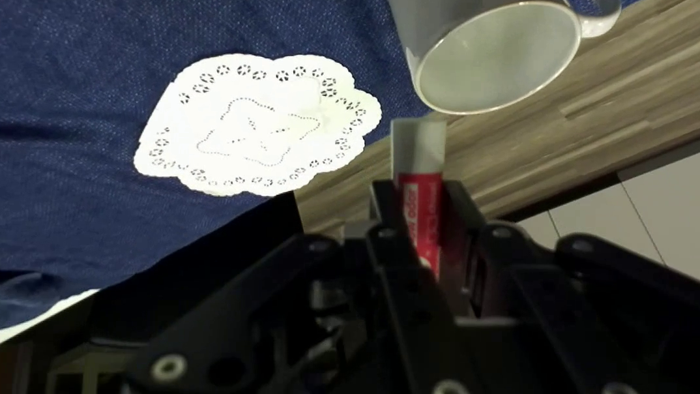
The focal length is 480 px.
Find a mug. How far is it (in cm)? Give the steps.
Pixel: (491, 27)
Edge pixels: (394, 19), (616, 19)
Size in pixels = 616 - 394 = 222 px
True size ~ 12.6 cm
Distance = focal length * true size / size in pixels = 480 * 12.6 / 222 = 27.2 cm
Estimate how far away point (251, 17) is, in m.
0.37
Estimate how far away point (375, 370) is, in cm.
8.4
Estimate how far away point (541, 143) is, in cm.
231.5
